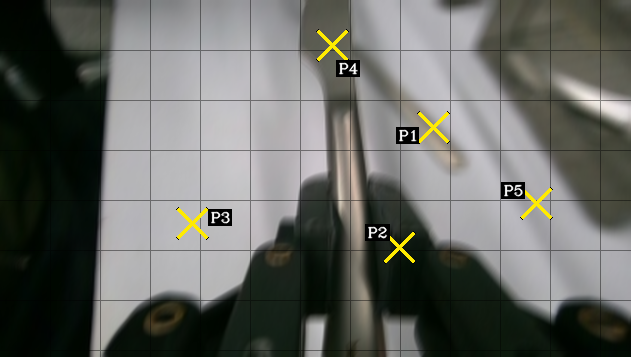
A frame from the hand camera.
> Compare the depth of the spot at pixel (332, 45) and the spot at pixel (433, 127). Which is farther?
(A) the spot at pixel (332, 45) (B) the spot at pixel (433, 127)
(B)
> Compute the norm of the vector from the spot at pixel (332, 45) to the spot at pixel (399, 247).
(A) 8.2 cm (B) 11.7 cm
(B)
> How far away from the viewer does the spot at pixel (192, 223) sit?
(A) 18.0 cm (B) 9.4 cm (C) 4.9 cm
(A)
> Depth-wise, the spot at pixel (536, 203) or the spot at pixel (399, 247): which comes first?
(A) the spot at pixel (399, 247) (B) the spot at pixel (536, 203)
(A)
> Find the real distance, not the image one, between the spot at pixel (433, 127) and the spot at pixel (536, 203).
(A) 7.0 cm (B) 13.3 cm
(A)
